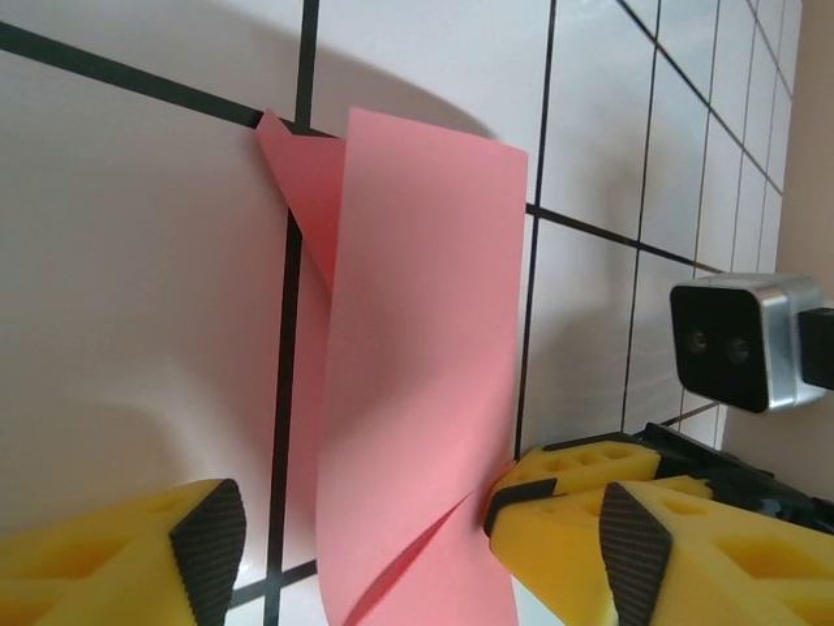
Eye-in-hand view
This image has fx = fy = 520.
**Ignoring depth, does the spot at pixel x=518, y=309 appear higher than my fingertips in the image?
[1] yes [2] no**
[1]

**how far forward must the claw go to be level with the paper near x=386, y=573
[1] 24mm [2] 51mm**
[1]

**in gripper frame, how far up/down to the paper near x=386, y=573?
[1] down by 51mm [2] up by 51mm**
[1]

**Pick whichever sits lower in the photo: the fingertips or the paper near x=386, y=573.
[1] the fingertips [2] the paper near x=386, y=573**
[2]

